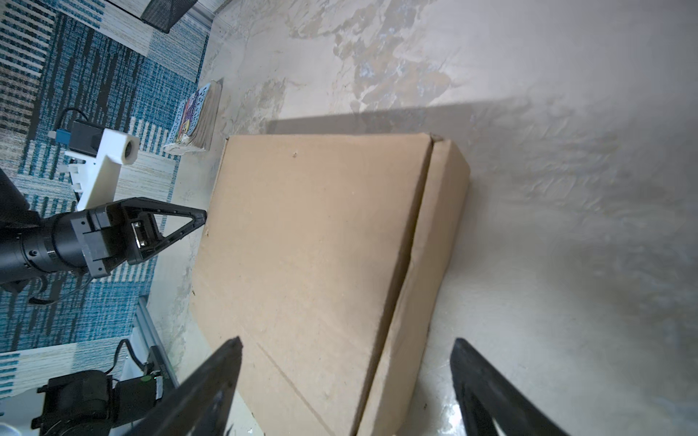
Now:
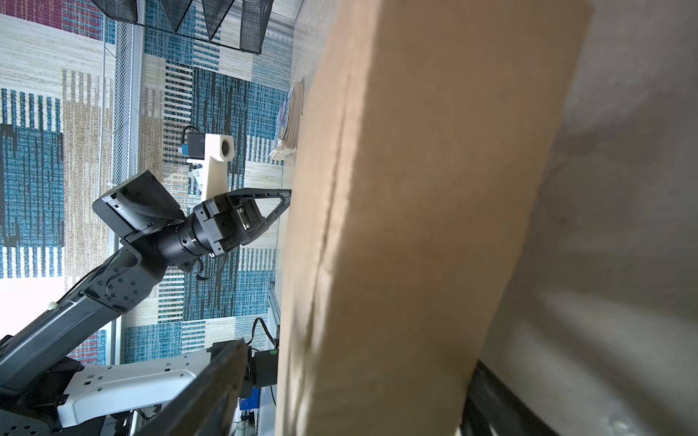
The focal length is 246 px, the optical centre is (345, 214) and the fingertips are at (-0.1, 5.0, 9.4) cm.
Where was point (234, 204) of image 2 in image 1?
[129, 217]
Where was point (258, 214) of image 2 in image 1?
[156, 230]
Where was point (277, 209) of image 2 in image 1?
[185, 228]
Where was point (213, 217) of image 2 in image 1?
[99, 231]
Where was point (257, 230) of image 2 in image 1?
[154, 250]
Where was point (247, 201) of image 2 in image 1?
[146, 215]
